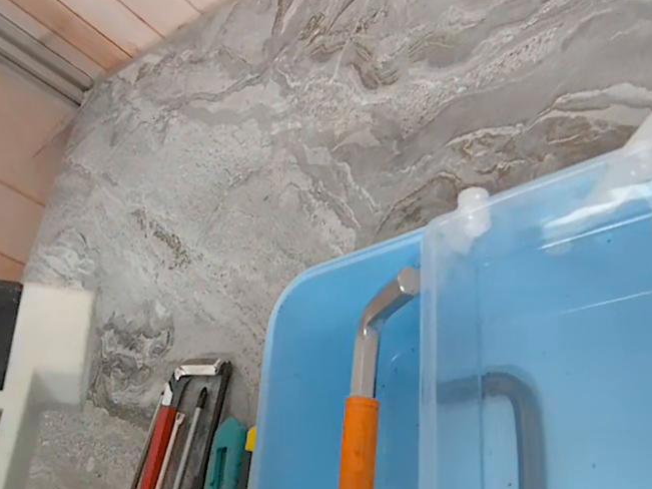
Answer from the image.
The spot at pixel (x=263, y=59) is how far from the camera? 20.5 inches
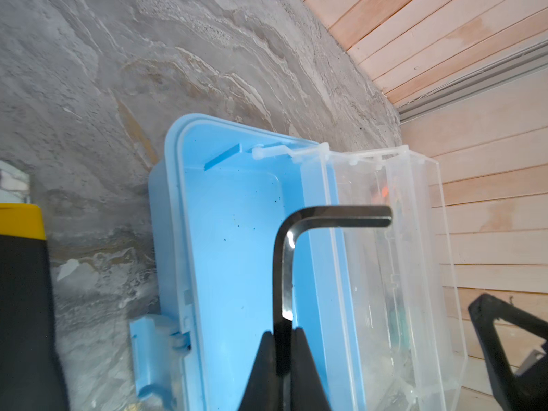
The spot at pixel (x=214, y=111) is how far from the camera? 9.0 inches
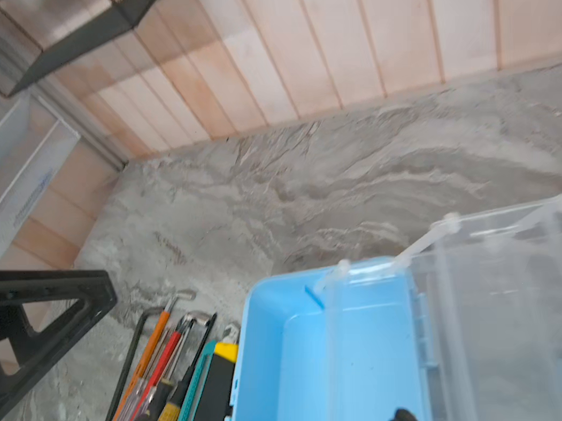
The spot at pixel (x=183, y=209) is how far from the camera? 24.2 inches
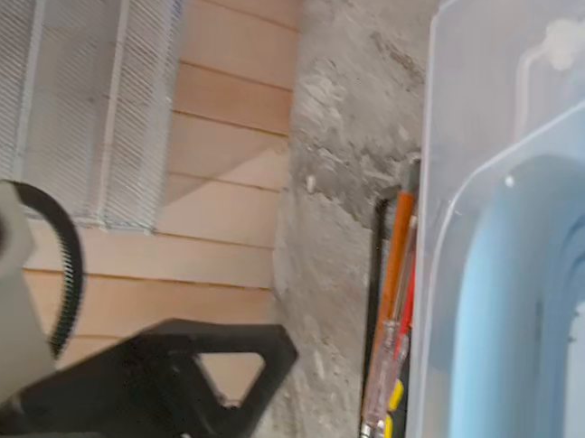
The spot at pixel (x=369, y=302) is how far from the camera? 18.6 inches
